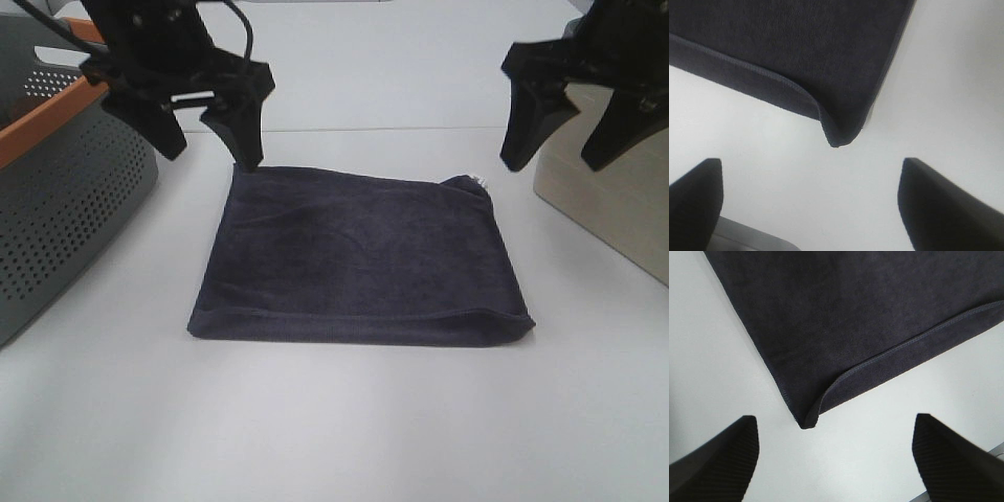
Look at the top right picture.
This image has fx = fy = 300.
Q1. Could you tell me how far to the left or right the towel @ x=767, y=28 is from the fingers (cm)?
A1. Approximately 4.1 cm left.

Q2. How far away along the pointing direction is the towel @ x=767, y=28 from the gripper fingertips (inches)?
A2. Around 9.0 in to go.

